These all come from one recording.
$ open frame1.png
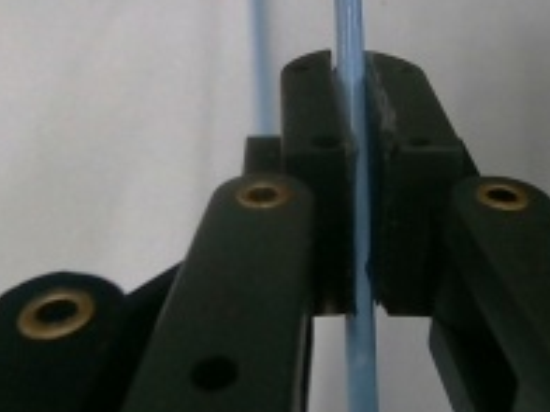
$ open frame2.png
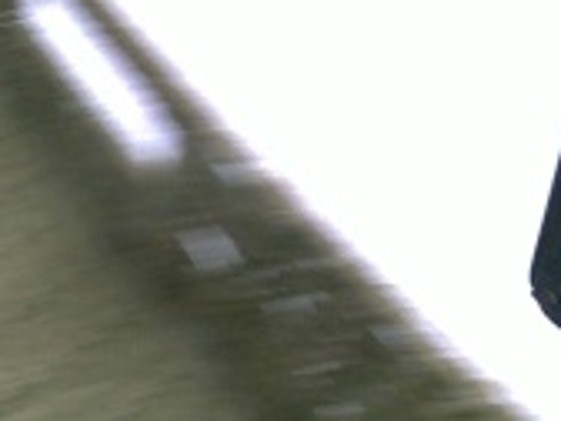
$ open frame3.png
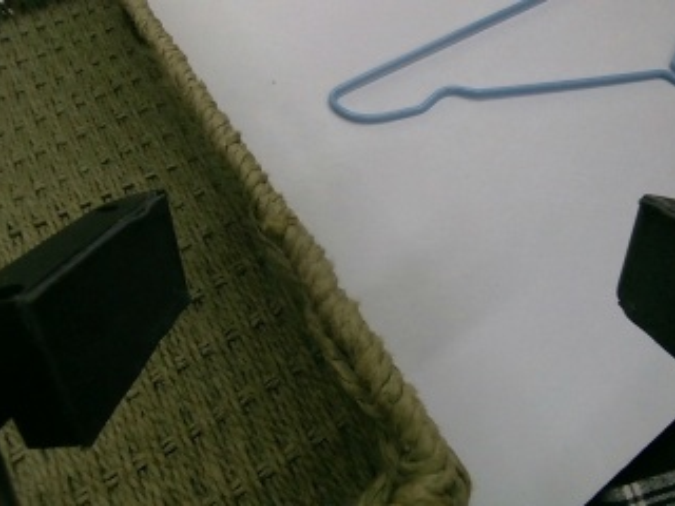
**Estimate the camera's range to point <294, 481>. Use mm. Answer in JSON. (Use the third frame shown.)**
{"estimate_mm": 173}

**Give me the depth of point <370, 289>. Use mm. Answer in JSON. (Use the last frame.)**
{"estimate_mm": 213}

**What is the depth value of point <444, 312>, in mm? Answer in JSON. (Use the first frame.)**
{"estimate_mm": 86}

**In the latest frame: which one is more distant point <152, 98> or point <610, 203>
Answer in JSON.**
{"estimate": "point <152, 98>"}

